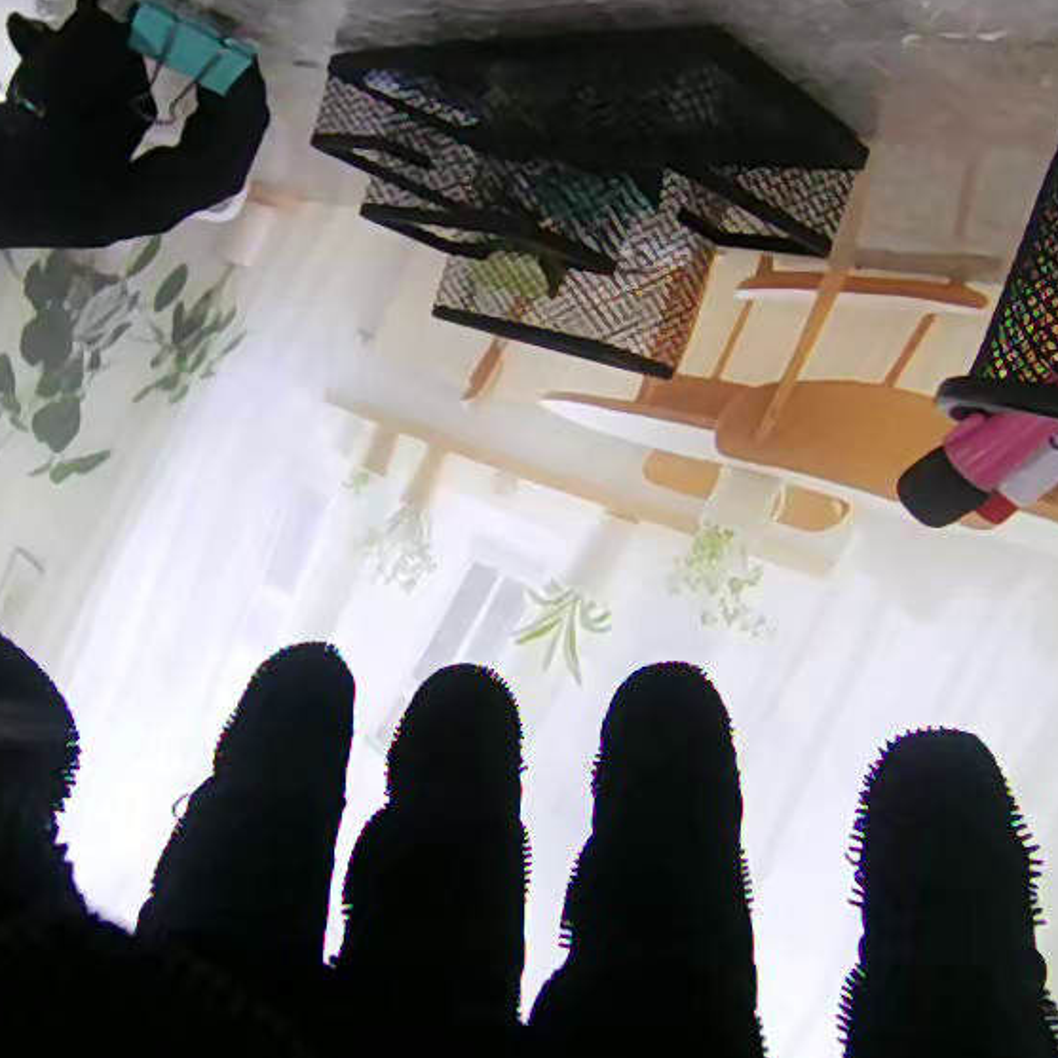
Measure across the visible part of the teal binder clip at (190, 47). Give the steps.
Actual size: about 5.3 cm
Edges: (130, 20), (244, 73)
Size in the image = sqrt((244 - 130)^2 + (73 - 20)^2) = 126 px
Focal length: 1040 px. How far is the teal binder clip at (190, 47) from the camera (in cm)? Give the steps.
Distance = focal length * actual size / size in the image = 1040 * 5.3 / 126 = 43.7 cm
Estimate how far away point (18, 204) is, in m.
0.444
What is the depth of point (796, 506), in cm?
55.8
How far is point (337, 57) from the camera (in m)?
0.449
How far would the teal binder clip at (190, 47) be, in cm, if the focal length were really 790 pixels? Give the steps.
Distance = focal length * actual size / size in the image = 790 * 5.3 / 126 = 33.2 cm
